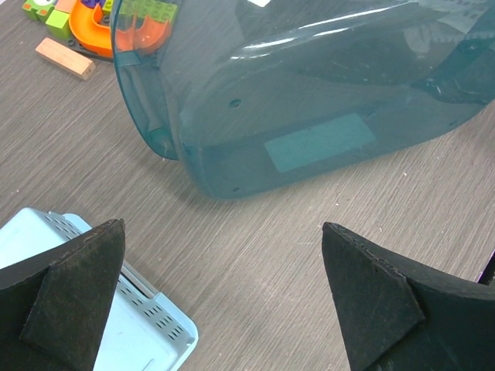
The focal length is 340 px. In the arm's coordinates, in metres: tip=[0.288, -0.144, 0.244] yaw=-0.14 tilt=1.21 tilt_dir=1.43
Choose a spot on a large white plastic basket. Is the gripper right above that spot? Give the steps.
Large white plastic basket: at (149, 340)
Spot straight below the gripper: (226, 272)
Offset right in the image ≈ -0.061 m
Offset up in the image ≈ -0.060 m
Image right, in the arm's axes = (cos(yaw), sin(yaw)) = (cos(-0.14), sin(-0.14)) = (0.990, -0.140)
Image up, in the arm's axes = (-sin(yaw), cos(yaw)) = (0.140, 0.990)
Move = offset right × image right + offset up × image up = -0.061 × (0.990, -0.140) + (-0.060) × (0.140, 0.990) = (-0.069, -0.051) m
Target = tip + move = (0.288, -0.144) + (-0.069, -0.051) = (0.219, -0.195) m
Distance to move = √((-0.069)² + (-0.051)²) = 0.086 m
Lined up (within 0.02 m)? 0.086 ≥ 0.02, so no
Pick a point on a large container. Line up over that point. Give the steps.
Large container: at (279, 89)
Spot straight below the gripper: (226, 272)
Offset right in the image ≈ 0.035 m
Offset up in the image ≈ 0.095 m
Image right, in the arm's axes = (cos(yaw), sin(yaw)) = (cos(-0.14), sin(-0.14)) = (0.990, -0.140)
Image up, in the arm's axes = (-sin(yaw), cos(yaw)) = (0.140, 0.990)
Move = offset right × image right + offset up × image up = 0.035 × (0.990, -0.140) + 0.095 × (0.140, 0.990) = (0.048, 0.089) m
Target = tip + move = (0.288, -0.144) + (0.048, 0.089) = (0.336, -0.055) m
Distance to move = √(0.048² + 0.089²) = 0.101 m
Lined up before moving (within 0.02 m)? 0.101 ≥ 0.02, so no
